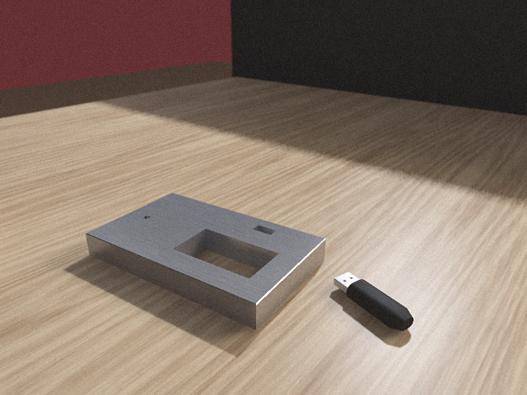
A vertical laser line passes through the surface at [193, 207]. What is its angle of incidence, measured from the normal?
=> ~0°
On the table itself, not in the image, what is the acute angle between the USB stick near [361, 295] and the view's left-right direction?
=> ~56°
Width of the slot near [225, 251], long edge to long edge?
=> ~3.2 centimetres
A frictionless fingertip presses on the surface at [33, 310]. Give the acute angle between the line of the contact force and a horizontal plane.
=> ~90°
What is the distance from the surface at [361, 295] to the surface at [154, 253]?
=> ~12.5 centimetres
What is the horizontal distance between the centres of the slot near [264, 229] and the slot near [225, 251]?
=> ~3.7 centimetres
